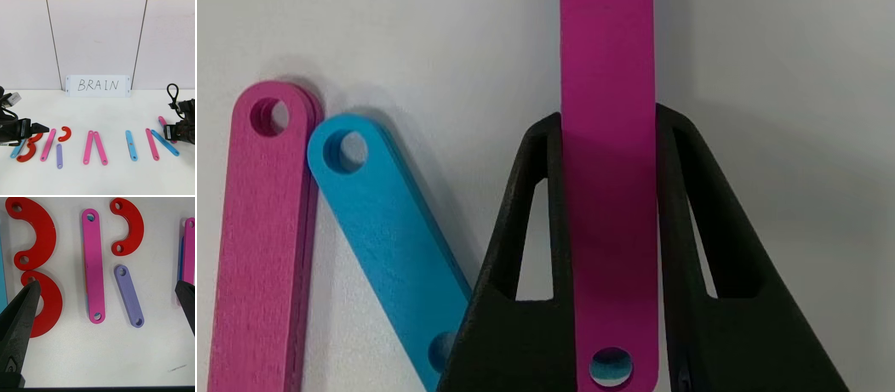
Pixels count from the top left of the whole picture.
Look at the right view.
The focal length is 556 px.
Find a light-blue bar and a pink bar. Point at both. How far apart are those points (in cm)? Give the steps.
Light-blue bar: pixel (390, 240), depth ≈ 12.2 cm
Pink bar: pixel (607, 95), depth ≈ 11.2 cm
Offset in the image plane ≈ 5.7 cm
Depth offset = 12.2 − 11.2 = 1.0 cm
Straight-line distance = √(offset in the image plane² + depth offset²) = √(5.7² + 1.0²) = 5.8 cm
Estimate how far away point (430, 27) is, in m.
0.131
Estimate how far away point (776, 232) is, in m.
0.126
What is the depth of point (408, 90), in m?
0.131
